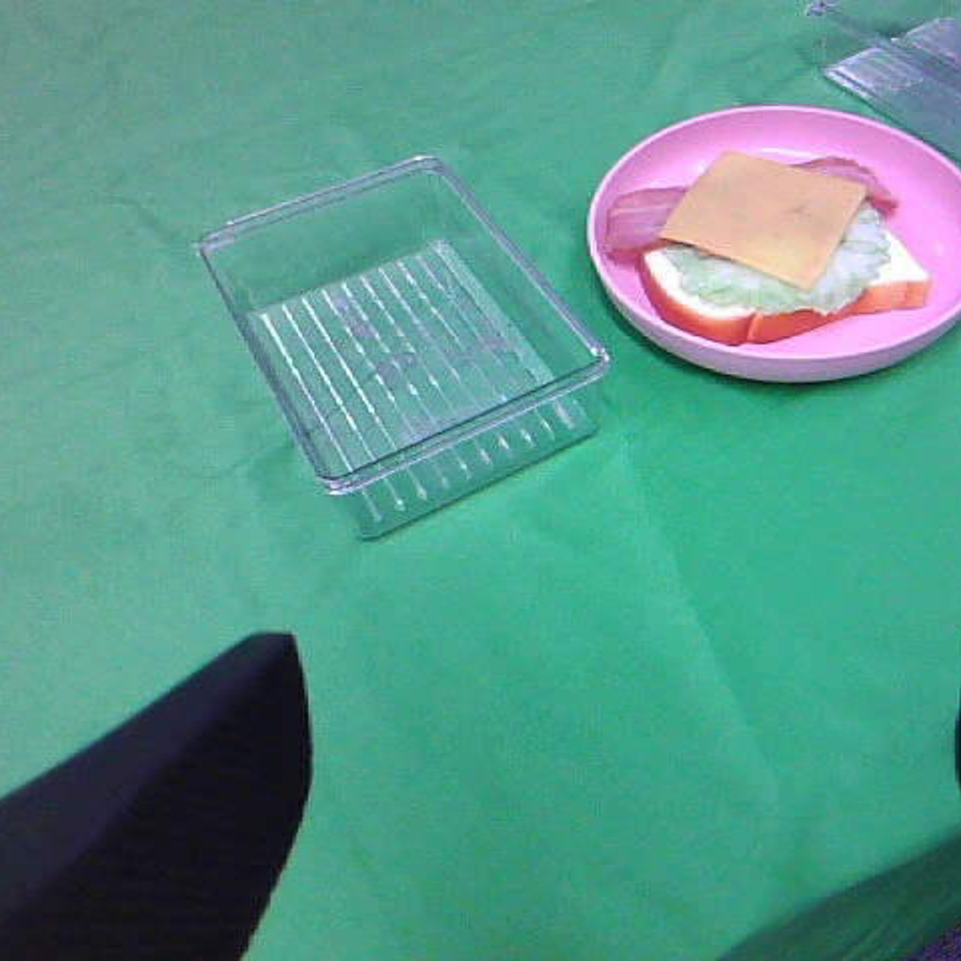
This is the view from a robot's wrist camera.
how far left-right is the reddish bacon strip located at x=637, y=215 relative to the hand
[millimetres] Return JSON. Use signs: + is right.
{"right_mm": 10}
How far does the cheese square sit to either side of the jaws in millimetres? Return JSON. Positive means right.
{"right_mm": 73}
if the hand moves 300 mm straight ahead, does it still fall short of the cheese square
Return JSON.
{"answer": true}
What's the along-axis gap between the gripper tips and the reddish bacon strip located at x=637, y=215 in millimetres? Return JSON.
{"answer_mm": 439}
